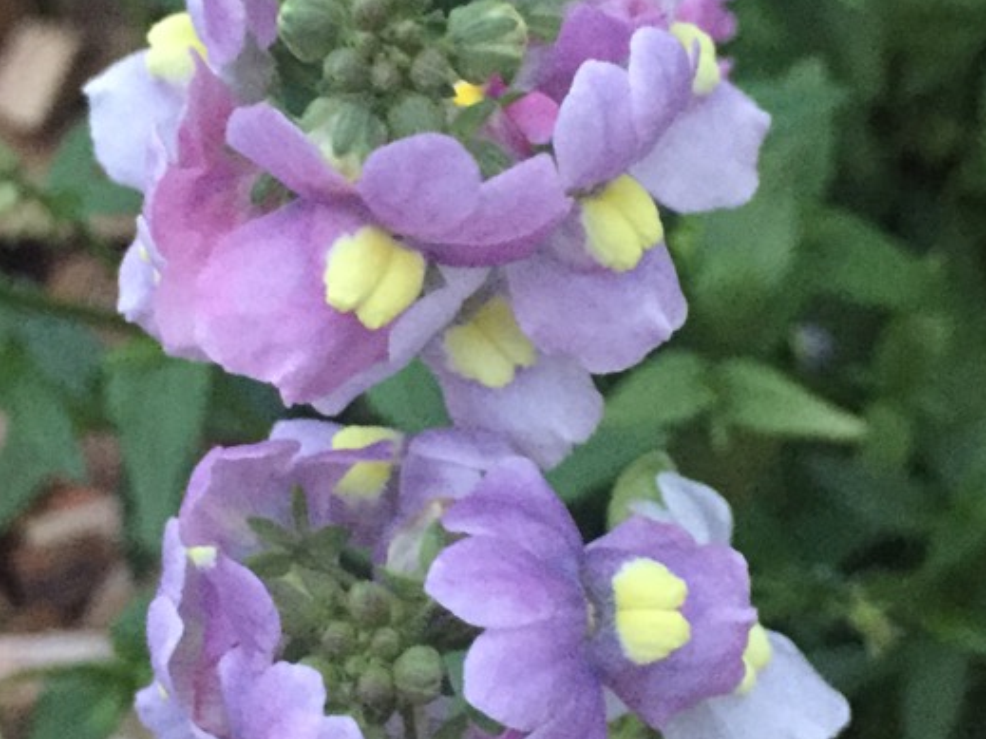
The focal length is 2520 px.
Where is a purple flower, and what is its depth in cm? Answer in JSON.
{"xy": [586, 624], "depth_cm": 16.4}
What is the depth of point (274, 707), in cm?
15.3
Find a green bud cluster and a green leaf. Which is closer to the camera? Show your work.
Green bud cluster: at (356, 627), depth ≈ 16.6 cm
Green leaf: at (156, 430), depth ≈ 23.5 cm
Comparison: 16.6 < 23.5
Answer: green bud cluster
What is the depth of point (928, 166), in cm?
30.2
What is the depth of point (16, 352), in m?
0.250
